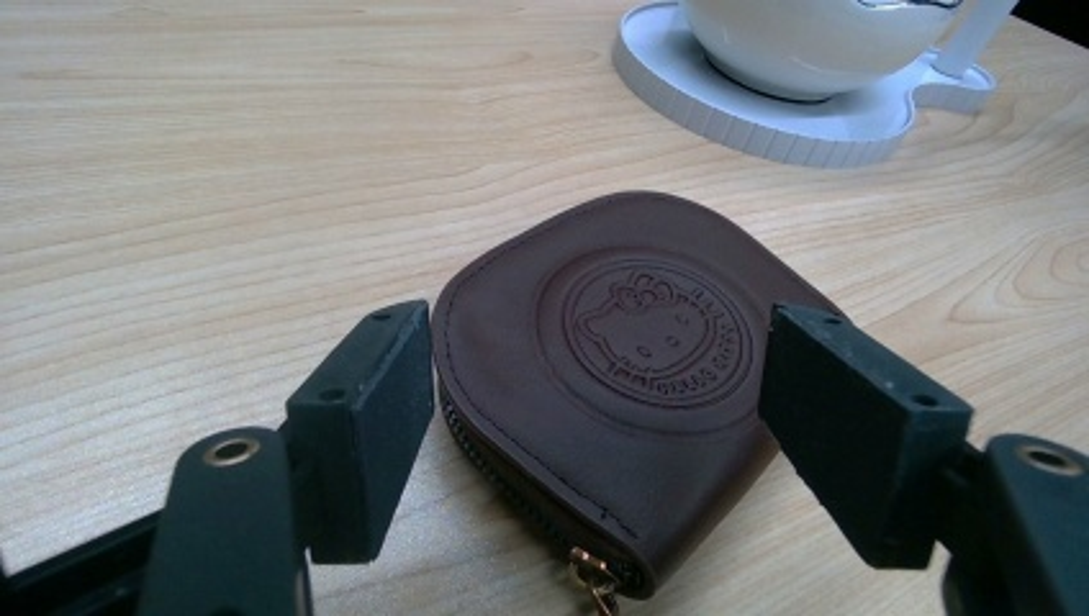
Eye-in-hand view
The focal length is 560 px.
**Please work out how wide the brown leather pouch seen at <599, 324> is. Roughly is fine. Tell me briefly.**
Looks like 9 centimeters.

